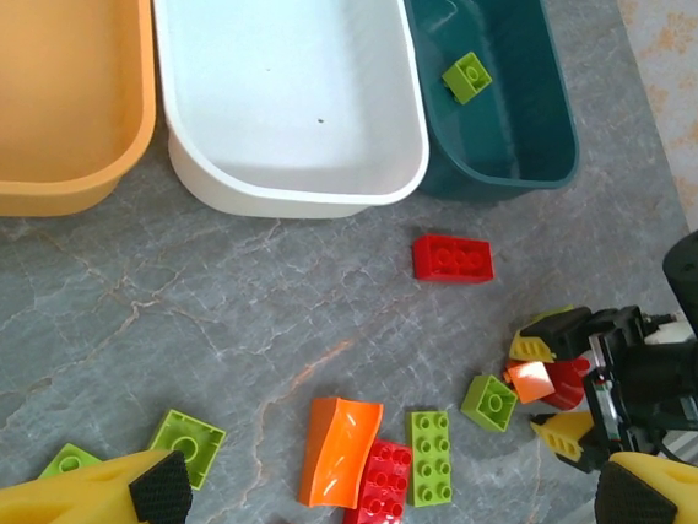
Input: in the image, relative to the white tub at pixel x=292, y=103, is the red lego at pixel x=445, y=258 left or right?
Output: right
Input: Seen from the wrist camera, is moving the orange tub at pixel x=77, y=73 toward the white tub at pixel x=292, y=103 a move to the right or to the left?
Output: right
Input: To bring the orange tub at pixel x=77, y=73 over to the red lego at pixel x=445, y=258, does the robot need to move it down or up in the image?
Output: down
Input: Relative to the photo, should the white tub at pixel x=292, y=103 be pushed down or up so it arrives at the red lego at pixel x=445, y=258?
Output: down
Input: Would the fingertips overshoot the level of the orange tub at pixel x=77, y=73 were the gripper moved 40 cm forward along its axis?
Output: yes
